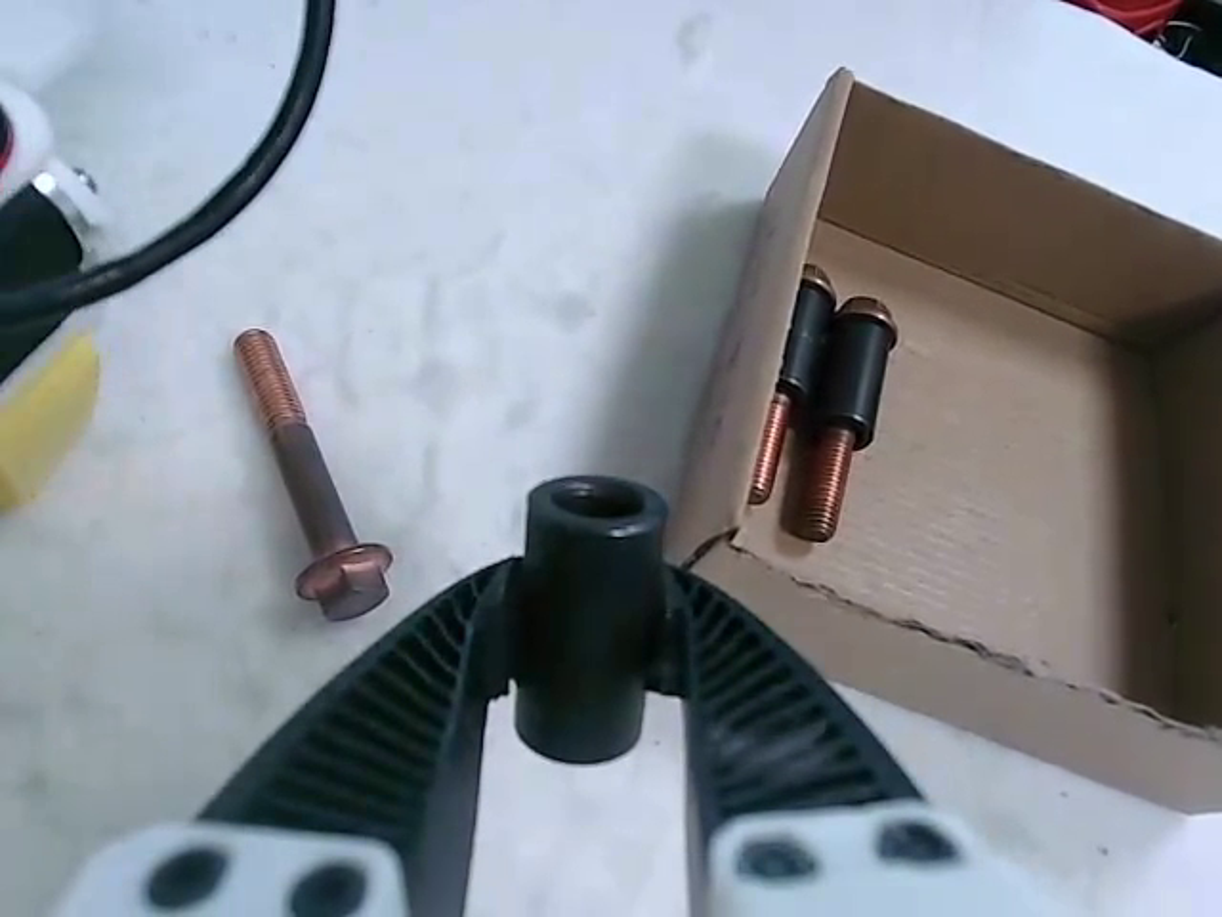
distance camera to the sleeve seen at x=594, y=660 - 5 inches.
